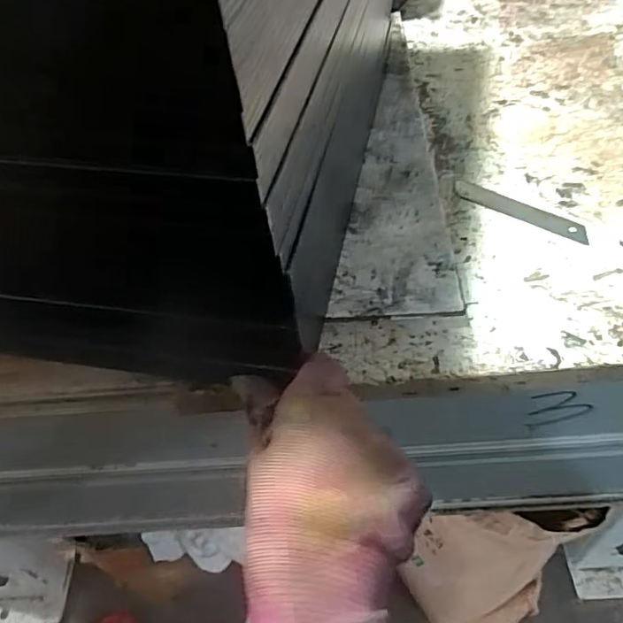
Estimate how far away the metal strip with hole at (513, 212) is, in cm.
39.1
